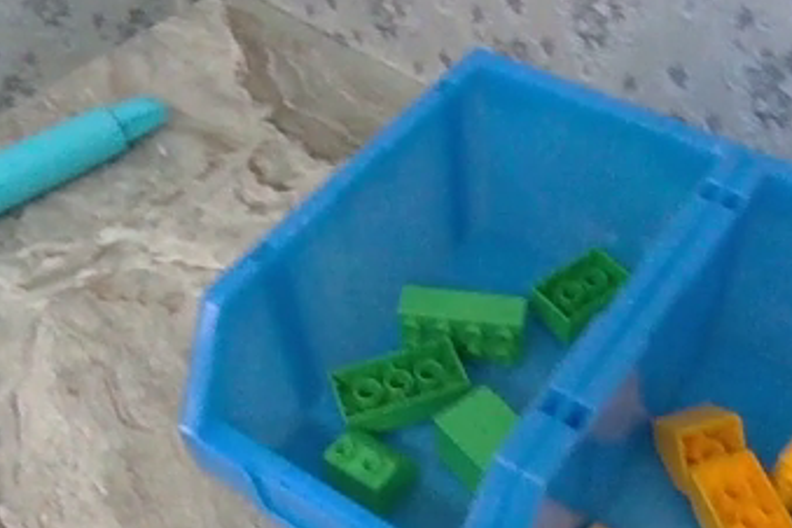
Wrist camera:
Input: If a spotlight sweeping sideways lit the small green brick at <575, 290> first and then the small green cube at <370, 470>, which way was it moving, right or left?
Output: left
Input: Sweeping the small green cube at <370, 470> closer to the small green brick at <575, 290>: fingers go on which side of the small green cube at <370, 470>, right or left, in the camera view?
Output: left
